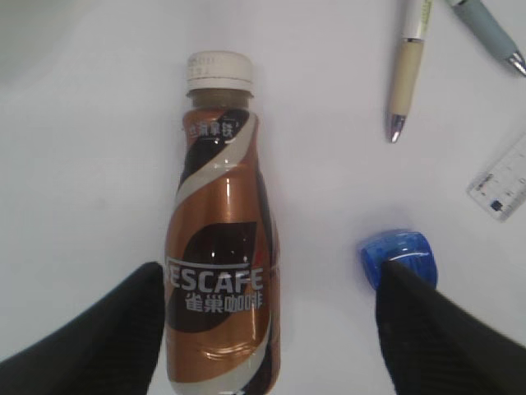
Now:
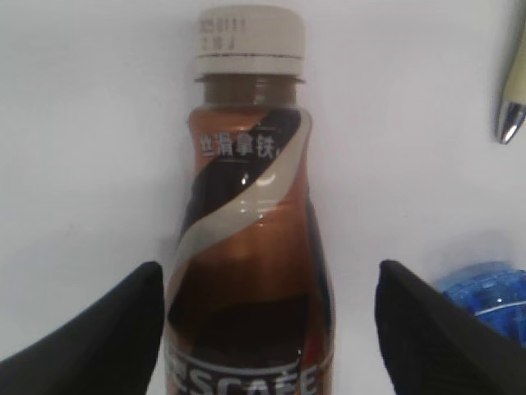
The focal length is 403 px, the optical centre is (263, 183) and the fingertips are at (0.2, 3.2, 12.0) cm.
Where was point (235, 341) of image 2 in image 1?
[210, 246]
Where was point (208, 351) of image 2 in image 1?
[193, 255]
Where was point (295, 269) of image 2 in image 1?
[248, 205]
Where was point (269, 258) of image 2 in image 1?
[231, 197]
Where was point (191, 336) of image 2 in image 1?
[182, 248]
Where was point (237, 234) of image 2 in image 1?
[212, 182]
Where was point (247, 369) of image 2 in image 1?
[217, 265]
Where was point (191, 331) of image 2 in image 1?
[182, 245]
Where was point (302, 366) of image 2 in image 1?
[252, 267]
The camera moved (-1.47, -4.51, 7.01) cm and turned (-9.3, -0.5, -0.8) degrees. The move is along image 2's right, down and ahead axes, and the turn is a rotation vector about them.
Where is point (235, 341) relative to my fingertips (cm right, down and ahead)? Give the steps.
In image 1: (210, 246)
Lens distortion: small
Corrected for the turn = (210, 246) rotated by (9.3, 0.5, 0.8) degrees = (214, 179)
Shift in y = 179 − 341 = -162 px
Pixels from centre = 179 − 183 = -4 px
Depth = (focal length × move down − pixels from centre × move ahead) / shift = (403 × (-4.51) − (-4) × 7.01) / (-162) = (-1817.53 − (-28.04)) / (-162) = -1789.49 / (-162) = 11.0 cm
Right of the camera = (x − centre x) × depth / focal length = (235 − 263) × 11.0 / 403 = -0.8 cm
Down from the camera = (y − centre y) × depth / focal length = (341 − 183) × 11.0 / 403 = 4.3 cm
Offset = (right, down, depth) − fingertips = (-0.8, 4.3, 11.0) − (0.2, 3.2, 12.0) = (-1.0, 1.1, -1.0) cm
Is that point where the fingertips would close? yes
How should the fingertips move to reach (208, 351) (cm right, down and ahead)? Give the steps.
In image 1: (193, 255)
Lens distortion: small
Corrected for the turn = (193, 255) rotated by (9.3, 0.5, 0.8) degrees = (197, 188)
Shift in y = 188 − 351 = -163 px
Pixels from centre = 188 − 183 = 5 px
Depth = (focal length × move down − pixels from centre × move ahead) / shift = (403 × (-4.51) − 5 × 7.01) / (-163) = (-1817.53 − 35.05) / (-163) = -1852.58 / (-163) = 11.4 cm
Right of the camera = (x − centre x) × depth / focal length = (208 − 263) × 11.4 / 403 = -1.6 cm
Down from the camera = (y − centre y) × depth / focal length = (351 − 183) × 11.4 / 403 = 4.8 cm
Offset = (right, down, depth) − fingertips = (-1.6, 4.8, 11.4) − (0.2, 3.2, 12.0) = (-1.8, 1.6, -0.6) cm
Is that point where the fingertips would close? maybe
